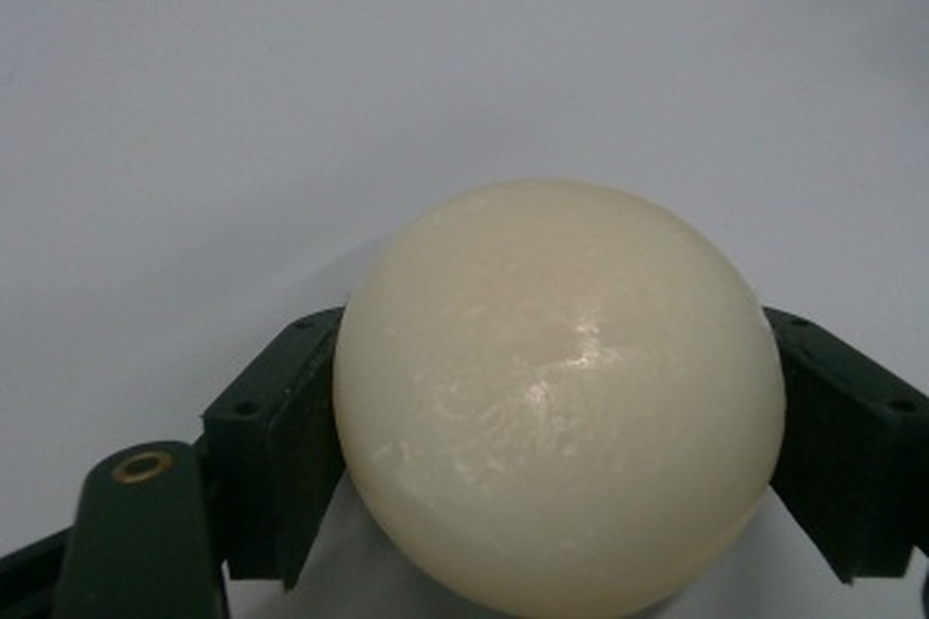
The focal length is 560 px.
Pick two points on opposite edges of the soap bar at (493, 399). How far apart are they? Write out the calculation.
True size ≈ 5.9 cm
Opposite edges: (336, 399), (783, 399)
Size in the image = 783 − 336 = 447 px
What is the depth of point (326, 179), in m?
0.134
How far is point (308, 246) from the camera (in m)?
0.125
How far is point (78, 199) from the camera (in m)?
0.127
